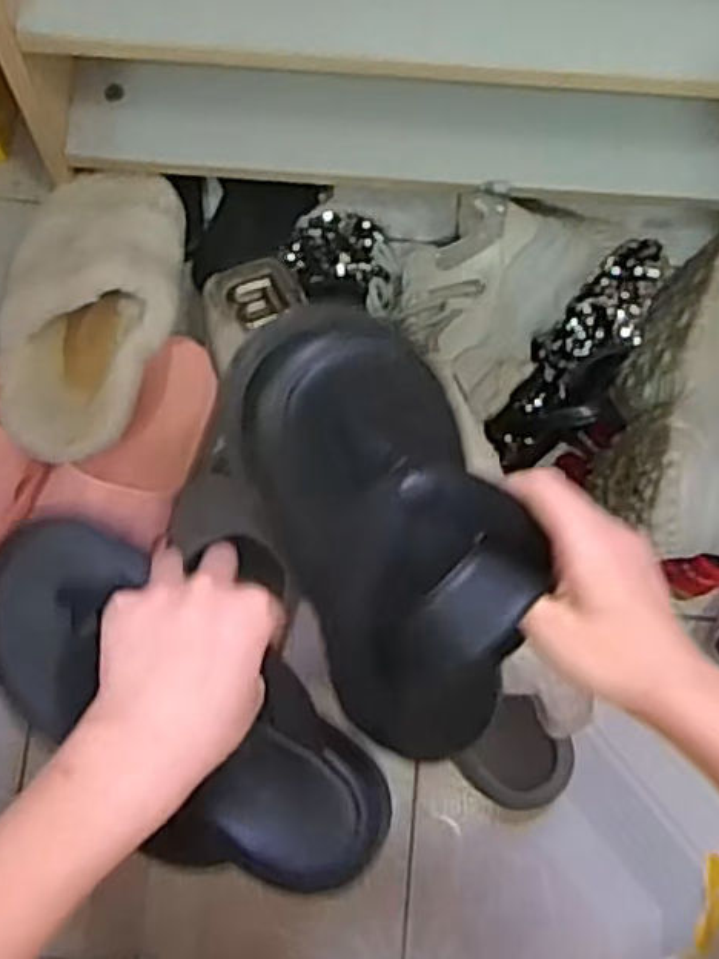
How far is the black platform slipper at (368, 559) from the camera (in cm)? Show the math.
Edges: (285, 312), (477, 737)
Physical size parallel to the image plane ≈ 22.2 cm
Size in pixels = √((477 − 285)² + (737 − 312)²) = 466 px
Focal length ≈ 950 px
Distance = focal length × physical size ÷ size in pixels = 950 × 22.2 ÷ 466 = 45.3 cm
